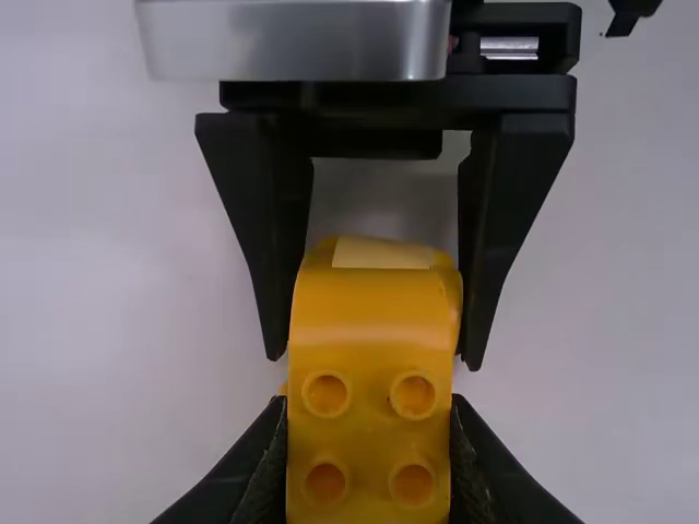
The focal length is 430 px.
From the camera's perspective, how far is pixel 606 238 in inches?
7.01

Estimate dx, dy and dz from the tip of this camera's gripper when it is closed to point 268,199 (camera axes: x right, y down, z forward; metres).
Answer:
(-0.025, -0.053, 0.021)

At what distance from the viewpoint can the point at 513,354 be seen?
0.541ft

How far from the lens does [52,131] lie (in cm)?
19.8

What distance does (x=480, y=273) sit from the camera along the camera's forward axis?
0.391 ft

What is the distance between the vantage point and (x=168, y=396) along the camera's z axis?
0.162 meters

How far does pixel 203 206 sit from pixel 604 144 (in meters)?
0.181

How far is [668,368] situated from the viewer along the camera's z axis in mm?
162

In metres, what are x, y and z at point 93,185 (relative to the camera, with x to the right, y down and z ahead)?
(-0.119, -0.036, 0.189)

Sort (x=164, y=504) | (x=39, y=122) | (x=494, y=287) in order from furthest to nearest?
(x=39, y=122)
(x=164, y=504)
(x=494, y=287)

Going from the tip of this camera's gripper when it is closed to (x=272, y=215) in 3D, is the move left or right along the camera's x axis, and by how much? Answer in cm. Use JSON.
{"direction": "left", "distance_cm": 2.4}

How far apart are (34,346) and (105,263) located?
4.1cm

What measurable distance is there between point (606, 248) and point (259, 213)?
144mm

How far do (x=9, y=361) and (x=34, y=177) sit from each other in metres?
0.082

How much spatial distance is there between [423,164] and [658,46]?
0.134m

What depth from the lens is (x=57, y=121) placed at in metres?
0.200

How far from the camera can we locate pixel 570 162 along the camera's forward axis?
18.9 centimetres

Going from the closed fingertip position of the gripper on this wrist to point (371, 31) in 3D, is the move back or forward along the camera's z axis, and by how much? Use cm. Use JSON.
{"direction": "back", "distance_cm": 3.1}

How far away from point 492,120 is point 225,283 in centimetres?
12.0

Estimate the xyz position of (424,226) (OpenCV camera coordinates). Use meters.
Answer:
(0.028, -0.017, 0.181)

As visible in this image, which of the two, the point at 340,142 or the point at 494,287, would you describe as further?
the point at 340,142

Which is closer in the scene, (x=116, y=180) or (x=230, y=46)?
(x=230, y=46)

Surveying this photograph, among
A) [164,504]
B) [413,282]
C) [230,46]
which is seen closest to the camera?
[230,46]

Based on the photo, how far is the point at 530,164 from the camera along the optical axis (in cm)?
10.4

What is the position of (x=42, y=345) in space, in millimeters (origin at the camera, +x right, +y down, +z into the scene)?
(-127, 32, 168)

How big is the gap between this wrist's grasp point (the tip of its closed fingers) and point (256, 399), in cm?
7.9

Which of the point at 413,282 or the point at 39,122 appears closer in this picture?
the point at 413,282
